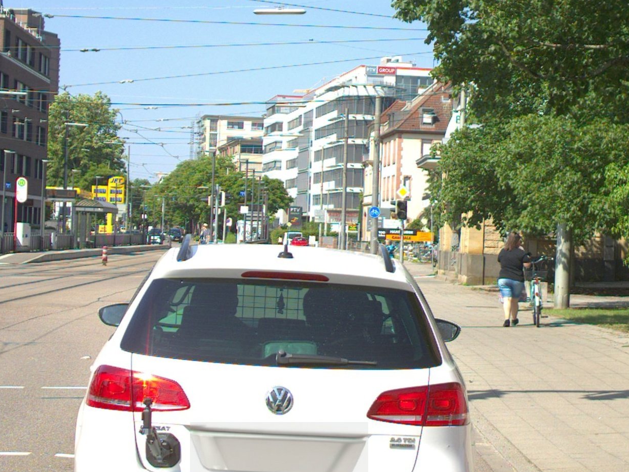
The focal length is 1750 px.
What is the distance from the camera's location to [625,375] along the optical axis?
1861cm

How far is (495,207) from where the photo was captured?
52.3 metres

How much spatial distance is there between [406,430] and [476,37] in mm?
20432

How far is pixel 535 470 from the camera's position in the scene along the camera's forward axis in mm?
11708

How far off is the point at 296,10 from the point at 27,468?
4730cm

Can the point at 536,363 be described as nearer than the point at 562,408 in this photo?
No

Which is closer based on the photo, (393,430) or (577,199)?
(393,430)

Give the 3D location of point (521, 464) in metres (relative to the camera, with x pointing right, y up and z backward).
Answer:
(1.44, -1.57, -12.08)

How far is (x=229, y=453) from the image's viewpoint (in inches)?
267

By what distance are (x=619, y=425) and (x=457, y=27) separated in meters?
14.0

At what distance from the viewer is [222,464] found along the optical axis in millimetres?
6551

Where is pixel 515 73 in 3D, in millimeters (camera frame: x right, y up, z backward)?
(3246, 2609, -28235)

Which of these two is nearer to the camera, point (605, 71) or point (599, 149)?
point (605, 71)

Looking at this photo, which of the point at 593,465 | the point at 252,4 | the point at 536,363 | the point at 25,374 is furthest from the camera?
the point at 252,4

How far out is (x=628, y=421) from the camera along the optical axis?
14.8 metres

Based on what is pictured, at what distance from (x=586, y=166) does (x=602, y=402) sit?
24.4m

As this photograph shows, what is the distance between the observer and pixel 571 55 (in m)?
28.4

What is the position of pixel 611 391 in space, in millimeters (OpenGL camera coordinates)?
(2910, -1517, -17093)

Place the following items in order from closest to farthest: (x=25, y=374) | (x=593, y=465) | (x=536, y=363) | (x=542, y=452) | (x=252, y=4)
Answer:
(x=593, y=465) → (x=542, y=452) → (x=25, y=374) → (x=536, y=363) → (x=252, y=4)

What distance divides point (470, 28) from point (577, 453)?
15.7 meters

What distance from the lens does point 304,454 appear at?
6.74m

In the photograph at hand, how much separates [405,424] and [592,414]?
29.1 ft

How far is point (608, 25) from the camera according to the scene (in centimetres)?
2534
